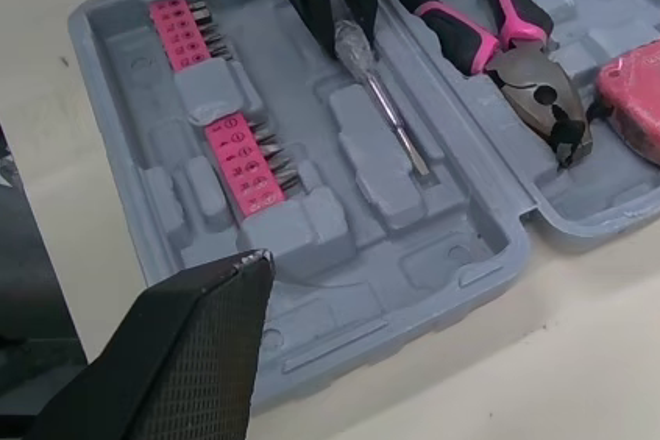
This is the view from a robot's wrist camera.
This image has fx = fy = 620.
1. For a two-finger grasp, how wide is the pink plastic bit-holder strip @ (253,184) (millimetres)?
around 16 millimetres
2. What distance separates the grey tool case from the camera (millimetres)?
around 215 millimetres
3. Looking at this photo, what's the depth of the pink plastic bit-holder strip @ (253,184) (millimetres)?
around 223 millimetres
